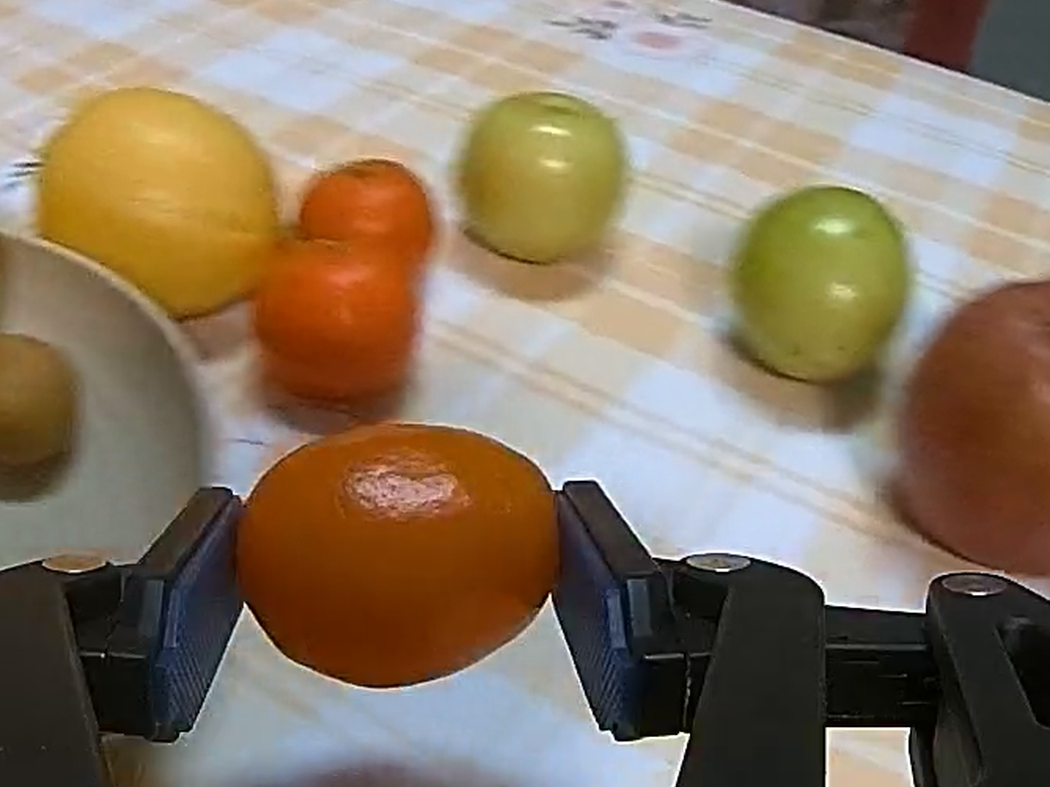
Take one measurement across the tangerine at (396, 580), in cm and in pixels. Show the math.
Actual span ≈ 3.2 cm
Edge pixels: (396, 424), (396, 685)
Span in the image = 685 − 424 = 261 px
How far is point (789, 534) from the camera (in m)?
0.233
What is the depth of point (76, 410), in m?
0.239
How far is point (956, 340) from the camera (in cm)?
21.7
